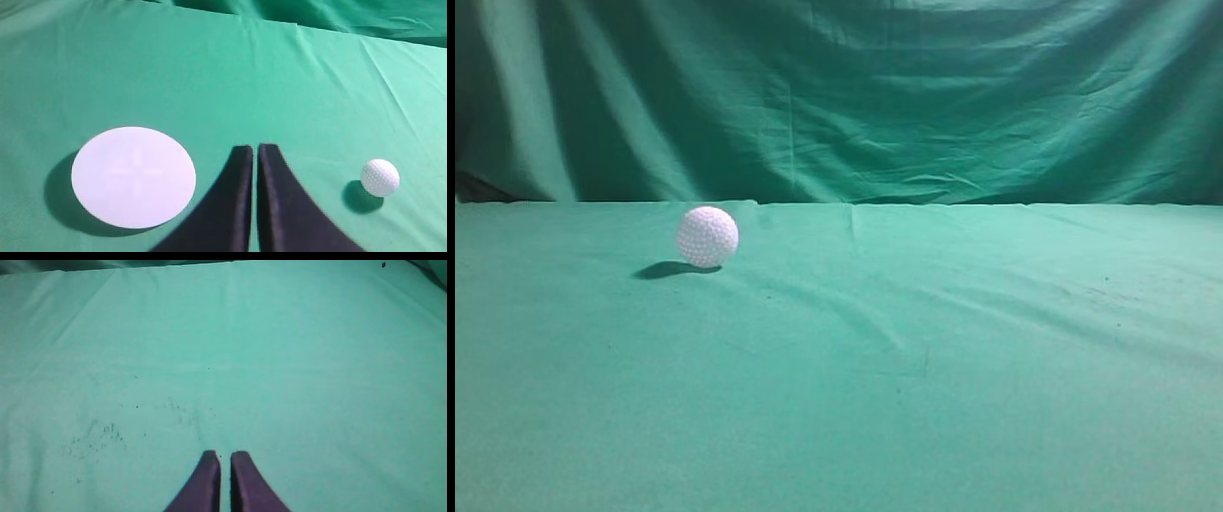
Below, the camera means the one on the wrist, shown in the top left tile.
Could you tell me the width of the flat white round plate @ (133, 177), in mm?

Approximately 116 mm.

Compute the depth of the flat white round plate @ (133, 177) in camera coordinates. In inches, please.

14.8 in.

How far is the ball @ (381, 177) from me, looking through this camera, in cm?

It's about 40.6 cm away.

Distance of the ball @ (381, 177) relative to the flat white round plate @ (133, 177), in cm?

The distance is about 25.2 cm.

